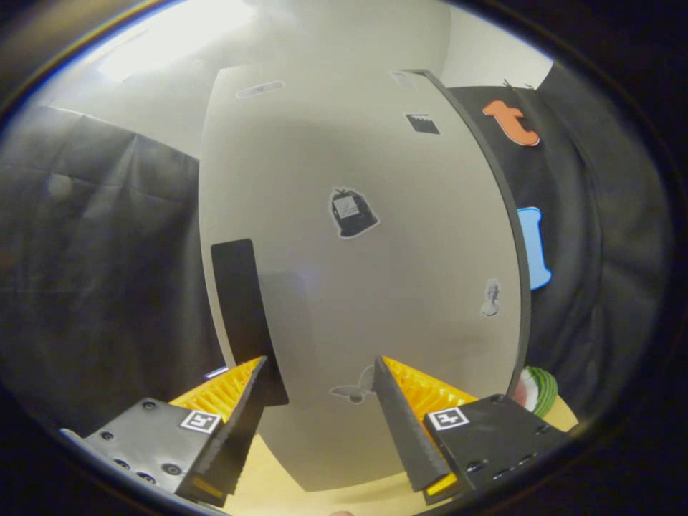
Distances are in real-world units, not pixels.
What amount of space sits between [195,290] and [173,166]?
57.9cm

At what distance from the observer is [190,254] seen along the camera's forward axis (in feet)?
2.40

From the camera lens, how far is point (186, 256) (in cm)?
70.8

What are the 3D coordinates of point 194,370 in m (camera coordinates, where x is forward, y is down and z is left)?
(0.591, 0.436, 0.501)

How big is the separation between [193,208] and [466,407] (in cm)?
101.2

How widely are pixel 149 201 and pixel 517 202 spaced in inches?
48.34

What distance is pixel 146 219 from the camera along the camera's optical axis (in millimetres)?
552

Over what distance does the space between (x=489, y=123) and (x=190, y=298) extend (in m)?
1.32

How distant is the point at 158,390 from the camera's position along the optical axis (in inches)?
17.07

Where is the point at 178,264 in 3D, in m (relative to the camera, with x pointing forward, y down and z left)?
(0.663, 0.018, 0.567)

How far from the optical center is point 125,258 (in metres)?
0.46

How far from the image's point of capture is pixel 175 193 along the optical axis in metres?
0.69

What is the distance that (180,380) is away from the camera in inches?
20.73

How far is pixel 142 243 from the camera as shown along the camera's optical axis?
529 millimetres

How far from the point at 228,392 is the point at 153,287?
2.293 feet

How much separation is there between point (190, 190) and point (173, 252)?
0.32 m

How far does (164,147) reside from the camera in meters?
0.63

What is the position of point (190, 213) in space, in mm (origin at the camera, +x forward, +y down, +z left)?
(764, -209, 592)
